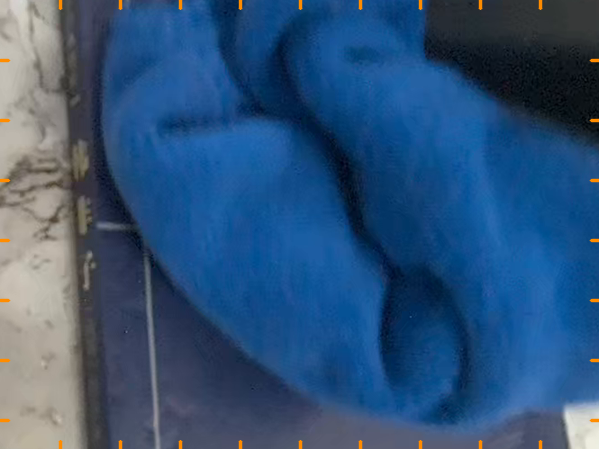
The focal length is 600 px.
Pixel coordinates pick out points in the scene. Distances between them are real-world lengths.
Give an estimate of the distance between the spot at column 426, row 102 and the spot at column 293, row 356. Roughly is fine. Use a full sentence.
Taking depth into account, the spot at column 426, row 102 and the spot at column 293, row 356 are 4 centimetres apart.
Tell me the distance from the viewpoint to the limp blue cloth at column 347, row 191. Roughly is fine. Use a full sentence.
The limp blue cloth at column 347, row 191 lies at roughly 11 centimetres from the camera.
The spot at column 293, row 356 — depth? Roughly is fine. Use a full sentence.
The camera is separated from the spot at column 293, row 356 by 11 centimetres.
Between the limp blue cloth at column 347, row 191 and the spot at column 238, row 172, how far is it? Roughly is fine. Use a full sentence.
The distance from the spot at column 238, row 172 to the limp blue cloth at column 347, row 191 is 2 centimetres.
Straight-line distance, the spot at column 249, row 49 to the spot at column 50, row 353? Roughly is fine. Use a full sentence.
Between the spot at column 249, row 49 and the spot at column 50, row 353, the distance is 6 centimetres.
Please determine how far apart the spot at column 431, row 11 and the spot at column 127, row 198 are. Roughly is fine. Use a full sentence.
From the spot at column 431, row 11 to the spot at column 127, row 198 it is 6 centimetres.
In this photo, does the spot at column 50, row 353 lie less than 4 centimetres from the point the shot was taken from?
No.
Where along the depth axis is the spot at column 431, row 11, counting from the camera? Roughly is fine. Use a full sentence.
The z-distance from the camera to the spot at column 431, row 11 is 12 centimetres.
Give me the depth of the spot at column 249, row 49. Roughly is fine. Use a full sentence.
Measured from the camera, the spot at column 249, row 49 is 11 centimetres away.
